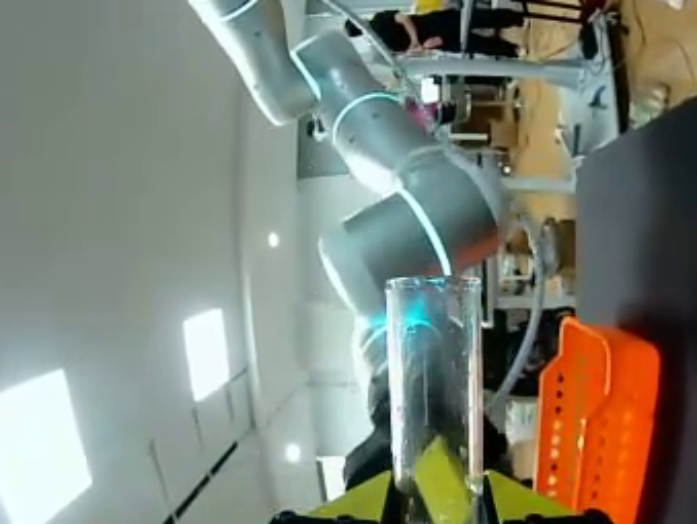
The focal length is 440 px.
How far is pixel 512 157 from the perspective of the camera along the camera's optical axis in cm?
417.3

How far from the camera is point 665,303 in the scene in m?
0.339

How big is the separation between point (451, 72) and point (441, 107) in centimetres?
212.2

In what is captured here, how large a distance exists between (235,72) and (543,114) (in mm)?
2728

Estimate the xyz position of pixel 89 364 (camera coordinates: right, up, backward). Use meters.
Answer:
(-1.364, -0.467, -1.927)

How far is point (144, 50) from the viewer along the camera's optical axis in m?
2.346

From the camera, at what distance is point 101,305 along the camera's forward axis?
209.0 centimetres

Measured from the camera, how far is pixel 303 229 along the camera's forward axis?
546.5 centimetres

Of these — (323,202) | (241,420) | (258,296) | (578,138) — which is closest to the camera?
(578,138)

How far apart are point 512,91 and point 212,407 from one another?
4038 millimetres

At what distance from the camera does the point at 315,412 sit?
213.36 inches

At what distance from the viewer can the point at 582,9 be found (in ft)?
6.078

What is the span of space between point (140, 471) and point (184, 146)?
2.169 m

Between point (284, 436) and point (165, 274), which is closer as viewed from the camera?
point (165, 274)

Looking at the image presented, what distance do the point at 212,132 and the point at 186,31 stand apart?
0.900 m

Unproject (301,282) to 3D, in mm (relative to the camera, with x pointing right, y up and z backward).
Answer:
(-591, -248, -5429)

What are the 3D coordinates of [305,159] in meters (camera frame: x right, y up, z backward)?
(-0.581, 1.315, -5.504)

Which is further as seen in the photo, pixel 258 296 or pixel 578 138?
pixel 258 296

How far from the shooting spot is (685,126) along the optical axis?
0.958 feet

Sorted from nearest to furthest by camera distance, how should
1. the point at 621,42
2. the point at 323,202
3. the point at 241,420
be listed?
the point at 621,42, the point at 241,420, the point at 323,202

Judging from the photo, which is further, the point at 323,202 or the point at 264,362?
the point at 323,202

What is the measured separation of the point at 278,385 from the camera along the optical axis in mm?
4456

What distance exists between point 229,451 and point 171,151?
2354 millimetres
